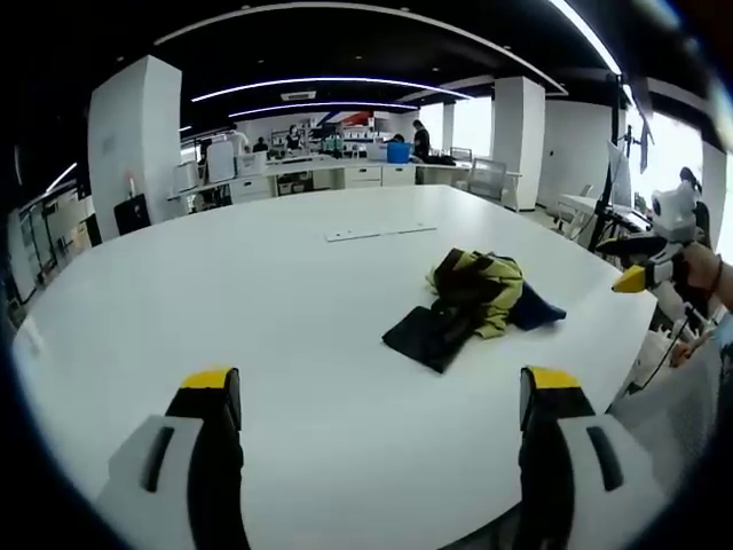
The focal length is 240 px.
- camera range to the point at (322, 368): 25.1 centimetres
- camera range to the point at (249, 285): 39.1 centimetres
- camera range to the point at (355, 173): 235.7 centimetres
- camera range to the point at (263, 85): 351.0 centimetres
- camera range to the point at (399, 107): 601.0 centimetres
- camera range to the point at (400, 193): 102.4 centimetres
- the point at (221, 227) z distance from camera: 68.1 centimetres
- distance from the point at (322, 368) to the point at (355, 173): 238.6 centimetres
